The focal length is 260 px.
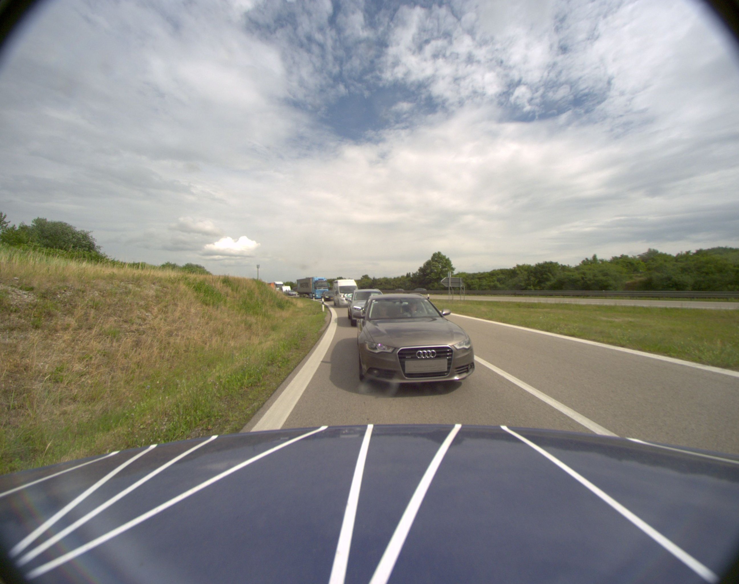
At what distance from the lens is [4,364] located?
4298 mm

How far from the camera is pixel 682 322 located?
13829 mm

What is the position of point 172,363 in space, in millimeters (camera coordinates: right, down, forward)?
(-5285, 1822, 6929)

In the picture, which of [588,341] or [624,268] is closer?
[588,341]

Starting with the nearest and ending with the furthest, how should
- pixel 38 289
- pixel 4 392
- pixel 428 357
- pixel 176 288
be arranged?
1. pixel 428 357
2. pixel 4 392
3. pixel 38 289
4. pixel 176 288

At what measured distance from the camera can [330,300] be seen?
126 feet

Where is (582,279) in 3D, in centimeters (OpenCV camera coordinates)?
(3781, -271, 4647)

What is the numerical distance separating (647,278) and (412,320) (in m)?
55.7

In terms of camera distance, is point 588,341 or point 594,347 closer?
point 594,347

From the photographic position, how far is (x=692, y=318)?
14649 mm

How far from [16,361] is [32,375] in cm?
40

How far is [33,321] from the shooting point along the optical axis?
217 inches

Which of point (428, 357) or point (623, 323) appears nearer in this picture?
point (428, 357)

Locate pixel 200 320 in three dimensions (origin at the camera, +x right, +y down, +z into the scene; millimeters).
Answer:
(-6706, 992, 10199)

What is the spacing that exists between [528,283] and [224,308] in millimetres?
57238

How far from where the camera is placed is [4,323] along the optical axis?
5.10 metres

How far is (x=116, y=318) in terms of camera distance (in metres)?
7.25

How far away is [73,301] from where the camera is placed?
22.3 ft

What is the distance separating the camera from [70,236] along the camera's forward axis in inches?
1898

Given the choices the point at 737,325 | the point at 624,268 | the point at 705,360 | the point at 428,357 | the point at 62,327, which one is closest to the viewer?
the point at 428,357

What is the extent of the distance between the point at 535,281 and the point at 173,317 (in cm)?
6018

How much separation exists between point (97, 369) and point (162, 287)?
6.72m

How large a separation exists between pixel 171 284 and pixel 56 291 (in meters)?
5.19
